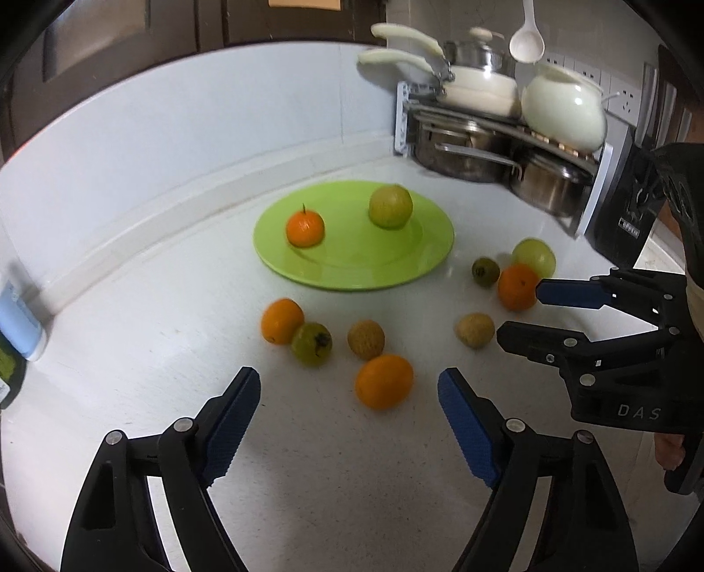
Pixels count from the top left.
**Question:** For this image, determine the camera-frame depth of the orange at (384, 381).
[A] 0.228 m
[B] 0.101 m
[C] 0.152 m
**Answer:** [C]

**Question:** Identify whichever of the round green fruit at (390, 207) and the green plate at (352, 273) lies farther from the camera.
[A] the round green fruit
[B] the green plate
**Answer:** [A]

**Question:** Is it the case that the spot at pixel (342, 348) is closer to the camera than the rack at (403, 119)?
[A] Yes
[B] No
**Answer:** [A]

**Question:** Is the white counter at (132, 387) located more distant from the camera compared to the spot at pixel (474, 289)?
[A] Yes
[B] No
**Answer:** [B]

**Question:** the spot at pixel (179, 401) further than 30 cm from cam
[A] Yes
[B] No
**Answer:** [B]

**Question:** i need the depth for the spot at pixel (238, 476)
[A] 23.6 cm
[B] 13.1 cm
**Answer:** [B]

